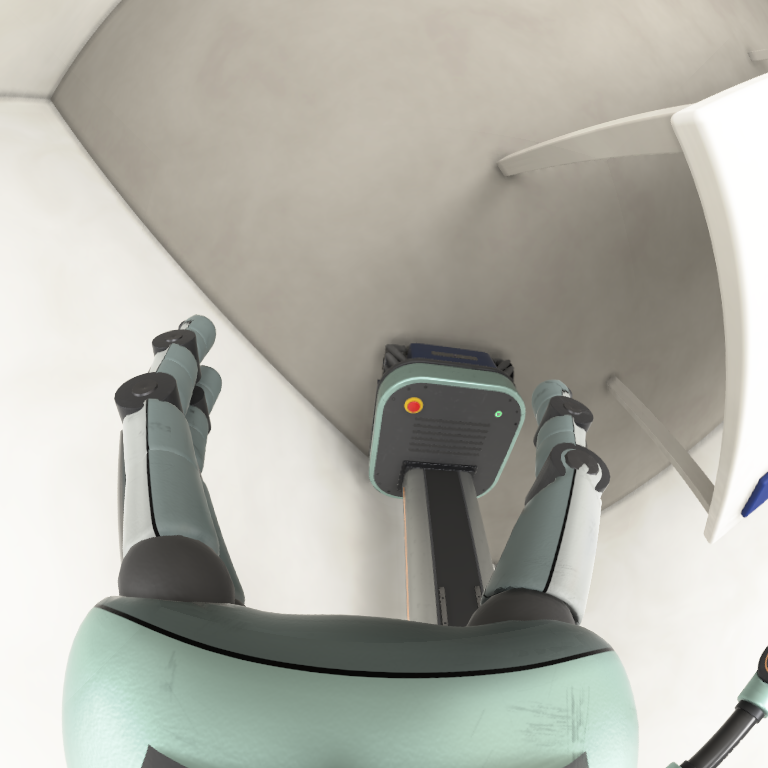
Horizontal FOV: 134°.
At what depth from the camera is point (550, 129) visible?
0.670 metres

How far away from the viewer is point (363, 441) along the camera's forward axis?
1233mm

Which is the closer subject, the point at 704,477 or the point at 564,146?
the point at 564,146

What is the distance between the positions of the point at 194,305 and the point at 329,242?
456mm

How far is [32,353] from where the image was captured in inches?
14.37

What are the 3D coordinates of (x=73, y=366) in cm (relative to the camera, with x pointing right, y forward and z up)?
(-61.7, 44.7, 3.5)

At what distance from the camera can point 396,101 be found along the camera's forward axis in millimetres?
663

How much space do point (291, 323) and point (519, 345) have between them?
74.4cm

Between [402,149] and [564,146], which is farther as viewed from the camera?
[402,149]

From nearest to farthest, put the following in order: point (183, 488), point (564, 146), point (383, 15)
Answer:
point (183, 488) < point (564, 146) < point (383, 15)

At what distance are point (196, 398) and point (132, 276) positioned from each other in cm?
90.9

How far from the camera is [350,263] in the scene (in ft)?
2.975

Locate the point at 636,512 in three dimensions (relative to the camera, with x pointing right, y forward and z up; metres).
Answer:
(1.381, 1.334, -0.703)

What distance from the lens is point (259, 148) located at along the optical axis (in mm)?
725

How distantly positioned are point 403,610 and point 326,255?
3.653 ft

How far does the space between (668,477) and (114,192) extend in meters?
2.842

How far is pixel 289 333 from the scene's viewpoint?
3.340ft

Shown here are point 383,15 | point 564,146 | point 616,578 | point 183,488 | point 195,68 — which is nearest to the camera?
point 183,488

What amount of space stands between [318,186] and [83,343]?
71.6 cm

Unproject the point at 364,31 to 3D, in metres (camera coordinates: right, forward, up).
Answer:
(-0.054, 0.538, 0.985)

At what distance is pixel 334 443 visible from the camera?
3.725 ft

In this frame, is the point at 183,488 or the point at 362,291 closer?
the point at 183,488

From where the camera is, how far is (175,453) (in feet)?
0.175
